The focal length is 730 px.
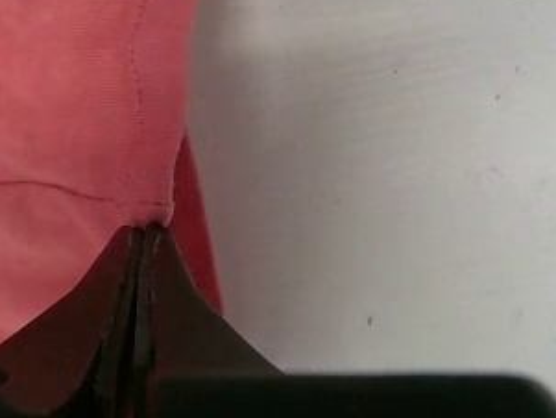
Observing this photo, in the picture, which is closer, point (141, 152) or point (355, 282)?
point (141, 152)

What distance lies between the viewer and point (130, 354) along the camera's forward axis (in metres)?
0.087

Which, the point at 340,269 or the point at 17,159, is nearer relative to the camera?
the point at 17,159

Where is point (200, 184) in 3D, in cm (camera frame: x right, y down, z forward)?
(-2.1, -0.7, 19.4)

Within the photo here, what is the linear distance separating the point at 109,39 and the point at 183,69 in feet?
0.064

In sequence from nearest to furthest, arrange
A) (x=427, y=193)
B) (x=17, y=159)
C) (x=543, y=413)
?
1. (x=543, y=413)
2. (x=17, y=159)
3. (x=427, y=193)

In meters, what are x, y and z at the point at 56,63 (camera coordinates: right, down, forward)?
(-0.053, -0.035, 0.168)

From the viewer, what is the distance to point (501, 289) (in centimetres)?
21.5

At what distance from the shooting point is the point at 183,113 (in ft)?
0.589

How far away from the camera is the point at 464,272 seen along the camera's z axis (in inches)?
8.34

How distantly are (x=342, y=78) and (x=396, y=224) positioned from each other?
4.5 cm

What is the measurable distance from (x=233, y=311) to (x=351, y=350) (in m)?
0.038

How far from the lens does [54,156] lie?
0.582 feet

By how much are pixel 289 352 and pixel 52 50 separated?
0.112 meters

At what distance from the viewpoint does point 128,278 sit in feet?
0.364

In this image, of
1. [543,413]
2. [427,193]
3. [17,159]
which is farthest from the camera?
[427,193]

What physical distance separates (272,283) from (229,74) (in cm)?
6.3

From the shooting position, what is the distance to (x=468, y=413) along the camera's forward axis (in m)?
0.035

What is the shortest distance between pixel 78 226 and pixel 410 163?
3.49 inches

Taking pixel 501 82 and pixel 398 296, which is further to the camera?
pixel 398 296

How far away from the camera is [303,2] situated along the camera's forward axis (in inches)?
6.87

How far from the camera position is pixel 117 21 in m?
0.166

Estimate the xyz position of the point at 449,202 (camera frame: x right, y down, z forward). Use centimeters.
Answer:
(4.5, -0.2, 20.1)
